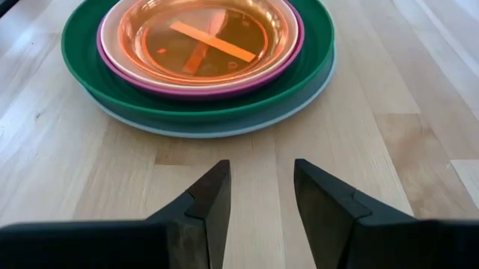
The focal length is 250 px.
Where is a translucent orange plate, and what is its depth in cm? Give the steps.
Position in the image: (193, 45)
Endpoints: (102, 45), (294, 45)
Size in pixels = 294 − 102 = 192 px
Physical size ≈ 16.6 cm
Distance from the camera = focal length × physical size ÷ size in pixels = 250 × 16.6 ÷ 192 = 21.6 cm
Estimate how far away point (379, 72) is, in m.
0.250
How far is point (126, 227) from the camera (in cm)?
3.6
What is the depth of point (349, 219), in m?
0.061
